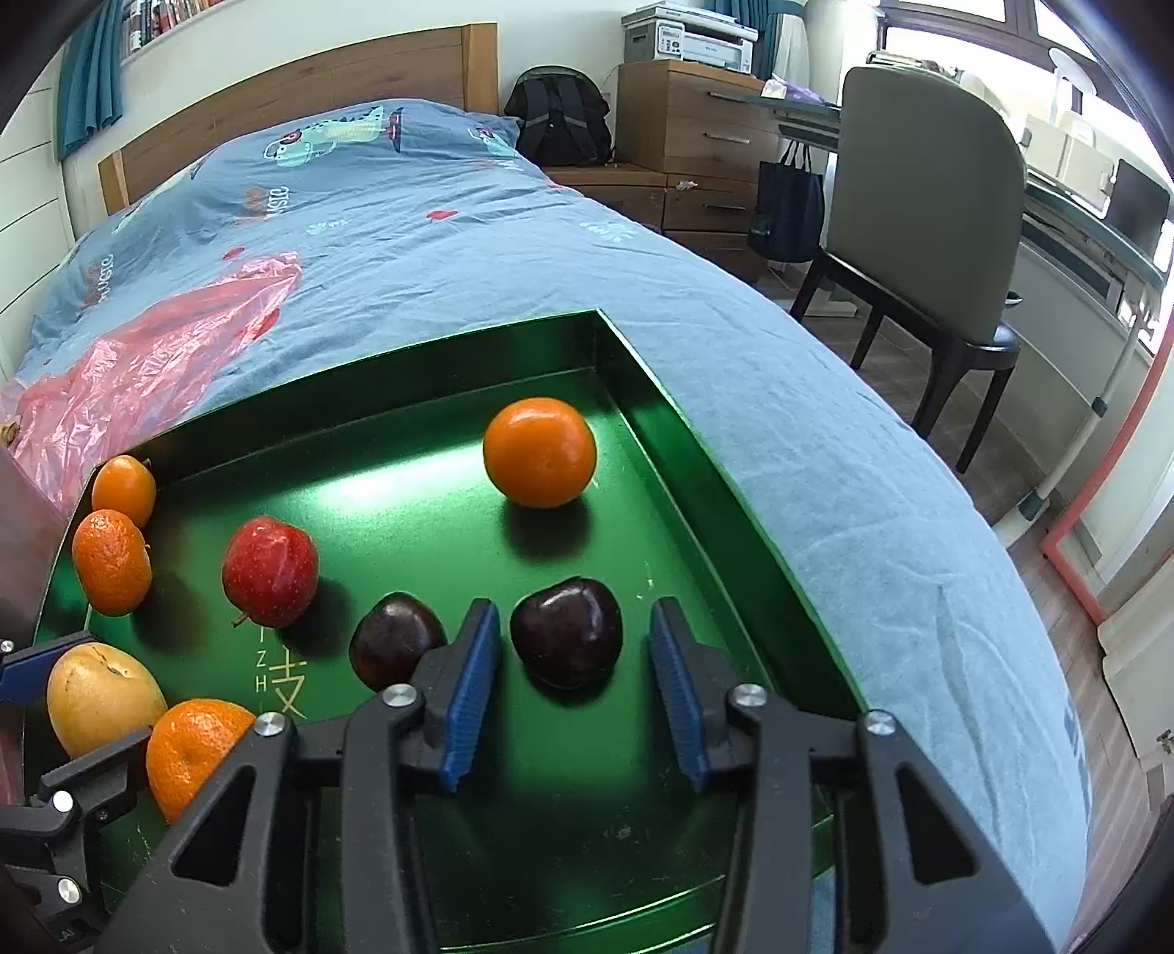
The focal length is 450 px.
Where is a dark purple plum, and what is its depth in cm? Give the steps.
Location: (566, 632)
Opposite edges: (520, 660), (621, 619)
Size in pixels = sqrt((621 - 520)^2 + (660 - 619)^2) = 109 px
True size ≈ 2.8 cm
Depth = focal length * true size / size in pixels = 450 * 2.8 / 109 = 11.6 cm
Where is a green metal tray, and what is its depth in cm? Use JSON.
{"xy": [664, 410], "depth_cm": 15.5}
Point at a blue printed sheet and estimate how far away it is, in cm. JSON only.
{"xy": [411, 219], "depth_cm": 47.7}
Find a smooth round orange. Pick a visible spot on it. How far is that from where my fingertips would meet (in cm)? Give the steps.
Where the fingertips would meet: pixel (576, 617), depth ≈ 12.9 cm
Smooth round orange: pixel (540, 451), depth ≈ 13.5 cm
Forward = object depth - fingertip depth = 13.5 - 12.9 = 0.6 cm
Right of the fingertips ≈ -1.1 cm
Down from the fingertips ≈ -4.9 cm
Total distance = sqrt(forward^2 + right^2 + down^2) = sqrt(0.6^2 + (-1.1)^2 + (-4.9)^2) = 5.1 cm
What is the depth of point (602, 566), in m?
0.14
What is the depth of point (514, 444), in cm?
13.6
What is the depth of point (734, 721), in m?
0.07
